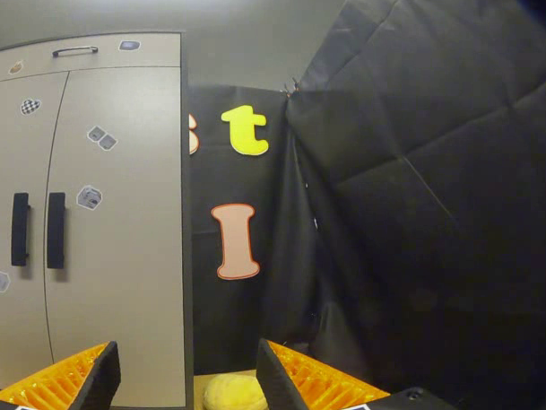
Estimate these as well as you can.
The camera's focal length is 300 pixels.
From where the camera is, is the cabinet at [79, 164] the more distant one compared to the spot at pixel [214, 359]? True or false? false
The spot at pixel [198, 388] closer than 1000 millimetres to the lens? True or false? true
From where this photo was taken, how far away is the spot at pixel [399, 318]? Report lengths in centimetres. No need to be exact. I'd say 68 centimetres.
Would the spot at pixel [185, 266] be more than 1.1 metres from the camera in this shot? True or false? false
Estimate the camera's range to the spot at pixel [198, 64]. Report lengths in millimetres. About 1393 millimetres.
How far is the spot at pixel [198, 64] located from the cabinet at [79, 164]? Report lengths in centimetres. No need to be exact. They're about 126 centimetres apart.
